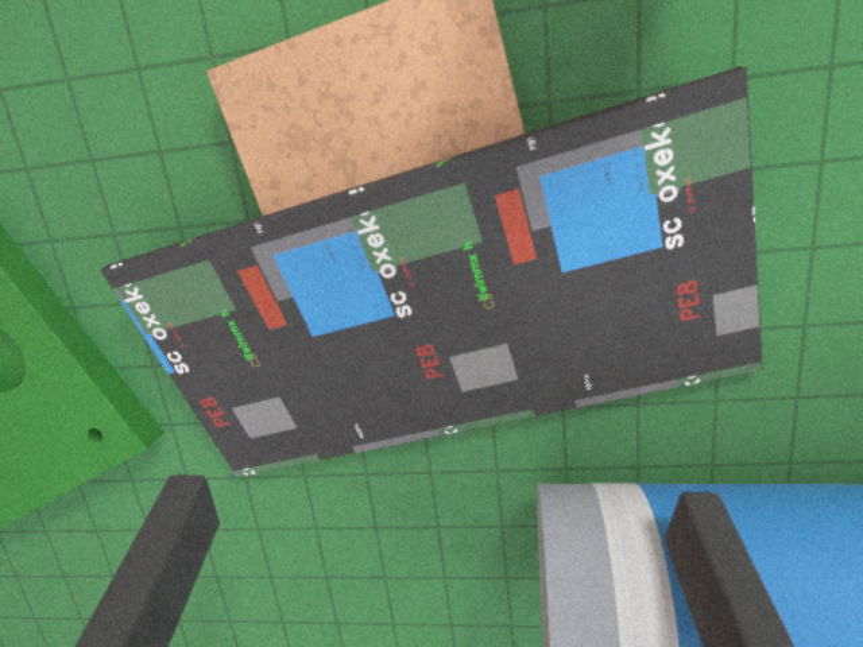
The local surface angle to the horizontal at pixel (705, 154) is 11 deg.
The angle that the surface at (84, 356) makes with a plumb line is 0 deg.
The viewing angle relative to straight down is 21 deg.
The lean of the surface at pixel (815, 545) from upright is 19 deg.
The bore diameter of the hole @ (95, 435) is 0.5 cm.
